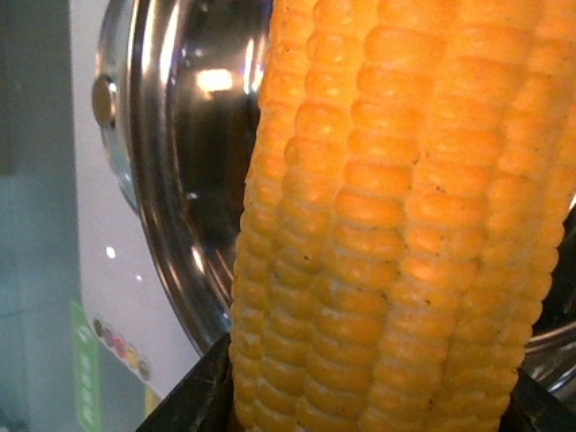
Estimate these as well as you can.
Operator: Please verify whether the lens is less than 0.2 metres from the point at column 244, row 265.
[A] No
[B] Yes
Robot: [B]
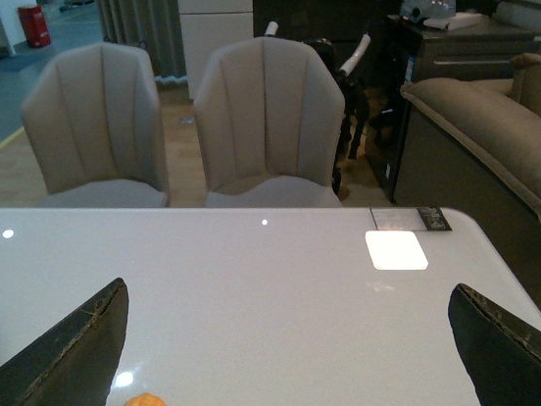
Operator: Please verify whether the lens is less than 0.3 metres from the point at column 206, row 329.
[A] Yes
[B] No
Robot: [B]
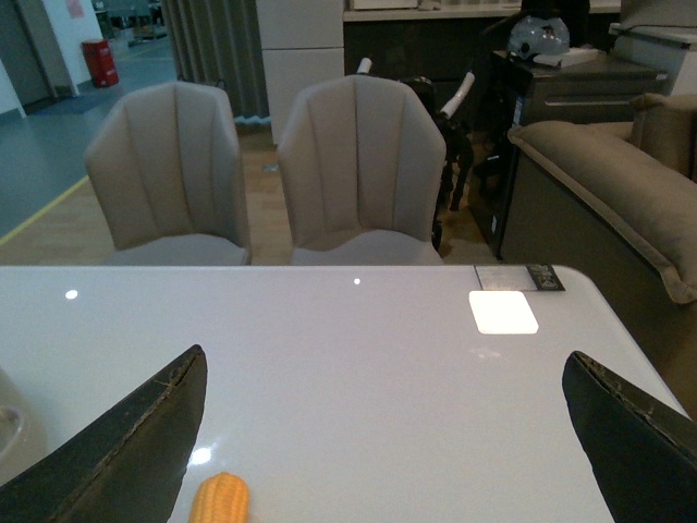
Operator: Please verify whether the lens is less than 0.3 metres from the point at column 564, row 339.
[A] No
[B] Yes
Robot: [A]
